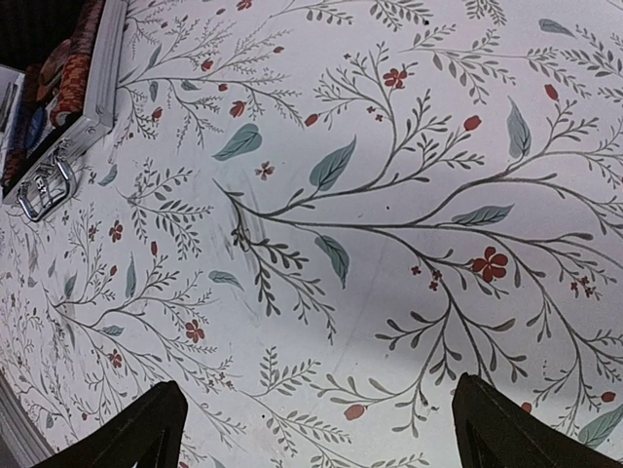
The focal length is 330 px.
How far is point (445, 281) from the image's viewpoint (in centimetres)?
14.0

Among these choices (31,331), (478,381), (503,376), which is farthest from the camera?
(31,331)

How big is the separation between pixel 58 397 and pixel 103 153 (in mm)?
244

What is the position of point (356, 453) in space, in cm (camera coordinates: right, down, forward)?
(2.2, 11.1, 14.1)

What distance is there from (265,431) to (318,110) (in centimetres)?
17.9

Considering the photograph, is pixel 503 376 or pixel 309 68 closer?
pixel 503 376

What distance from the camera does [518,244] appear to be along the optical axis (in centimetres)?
13.0

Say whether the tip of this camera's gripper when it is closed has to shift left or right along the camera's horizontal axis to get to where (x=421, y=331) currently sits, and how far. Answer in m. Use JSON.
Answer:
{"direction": "right", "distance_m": 0.047}

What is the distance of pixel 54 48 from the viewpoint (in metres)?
0.291

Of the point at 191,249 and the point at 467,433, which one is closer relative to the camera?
the point at 467,433

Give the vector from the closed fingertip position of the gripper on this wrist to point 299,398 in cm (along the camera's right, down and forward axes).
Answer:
(-0.8, 3.2, 6.2)

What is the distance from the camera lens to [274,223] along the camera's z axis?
174mm

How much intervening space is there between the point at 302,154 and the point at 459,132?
8.2 centimetres

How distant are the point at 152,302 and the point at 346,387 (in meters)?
0.135

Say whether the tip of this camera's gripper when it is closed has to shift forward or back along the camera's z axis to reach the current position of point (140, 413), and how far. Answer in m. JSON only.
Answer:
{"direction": "back", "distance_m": 0.021}

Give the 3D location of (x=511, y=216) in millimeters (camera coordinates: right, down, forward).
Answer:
(90, -7, 133)

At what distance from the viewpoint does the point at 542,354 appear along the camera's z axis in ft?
0.389

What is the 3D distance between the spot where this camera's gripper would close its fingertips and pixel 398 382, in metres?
0.063

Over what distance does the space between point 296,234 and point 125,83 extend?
0.228 meters

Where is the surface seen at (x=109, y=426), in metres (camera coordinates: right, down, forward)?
(-0.051, 0.049, 0.063)

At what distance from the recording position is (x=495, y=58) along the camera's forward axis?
0.143 metres

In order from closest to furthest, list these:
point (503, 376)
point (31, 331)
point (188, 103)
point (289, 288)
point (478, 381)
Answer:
point (478, 381) < point (503, 376) < point (289, 288) < point (188, 103) < point (31, 331)

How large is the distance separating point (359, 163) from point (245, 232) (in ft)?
0.234

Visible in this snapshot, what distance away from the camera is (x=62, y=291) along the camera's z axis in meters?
0.243

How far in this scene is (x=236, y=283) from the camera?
177 mm

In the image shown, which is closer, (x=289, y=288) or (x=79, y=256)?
(x=289, y=288)

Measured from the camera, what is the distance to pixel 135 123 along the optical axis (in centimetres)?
23.1
